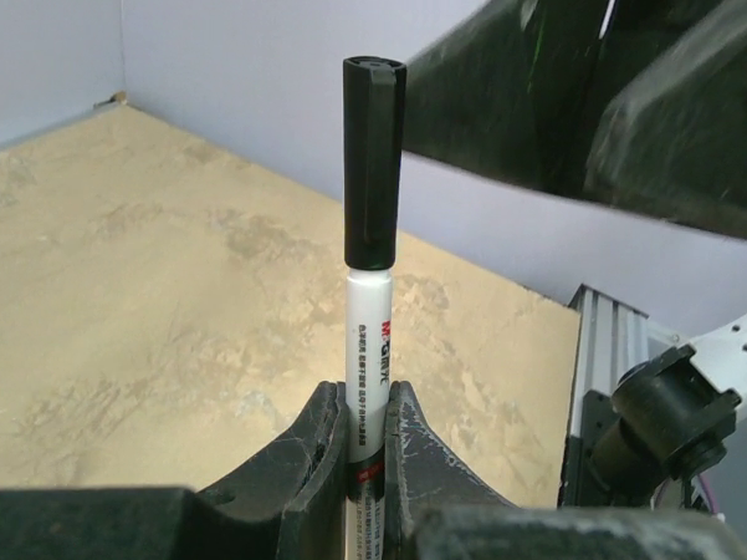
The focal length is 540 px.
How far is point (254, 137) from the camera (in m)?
0.764
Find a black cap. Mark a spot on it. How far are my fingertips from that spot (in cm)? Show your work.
Where the fingertips would meet: pixel (372, 391), depth ≈ 14.8 cm
Black cap: pixel (374, 75), depth ≈ 9.6 cm
Forward = object depth − fingertip depth = 9.6 − 14.8 = -5.2 cm
Right of the fingertips ≈ 0.3 cm
Down from the fingertips ≈ -6.5 cm
Distance = √(forward² + right² + down²) = √((-5.2)² + 0.3² + (-6.5)²) = 8.3 cm
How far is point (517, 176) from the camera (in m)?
0.149
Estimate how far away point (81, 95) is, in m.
0.728
